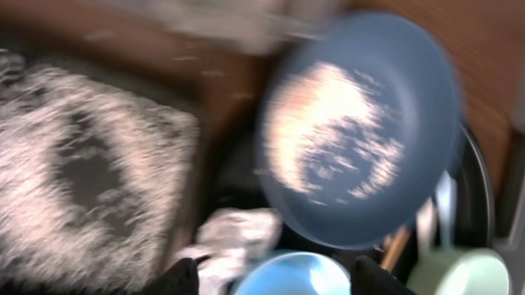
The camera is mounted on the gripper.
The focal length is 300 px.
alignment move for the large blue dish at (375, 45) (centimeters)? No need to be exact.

9 cm right; 5 cm up

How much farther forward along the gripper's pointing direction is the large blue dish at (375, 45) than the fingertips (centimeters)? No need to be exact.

22 cm

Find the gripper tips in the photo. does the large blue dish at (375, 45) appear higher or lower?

higher

